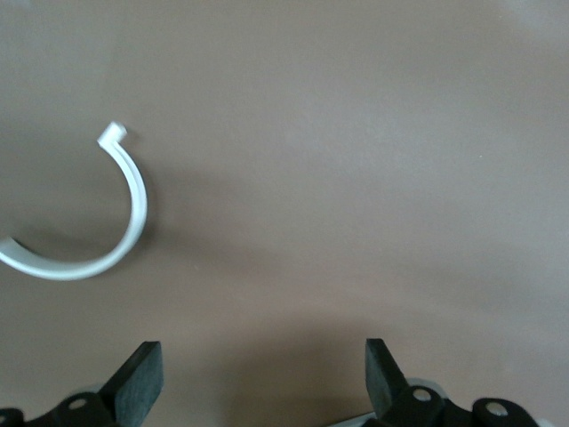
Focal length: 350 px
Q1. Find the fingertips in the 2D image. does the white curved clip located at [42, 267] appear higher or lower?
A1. Higher

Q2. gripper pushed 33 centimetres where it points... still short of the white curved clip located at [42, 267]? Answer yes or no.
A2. No

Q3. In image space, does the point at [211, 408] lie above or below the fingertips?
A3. Below

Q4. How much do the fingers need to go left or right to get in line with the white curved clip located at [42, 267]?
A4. Left by 24.6 centimetres

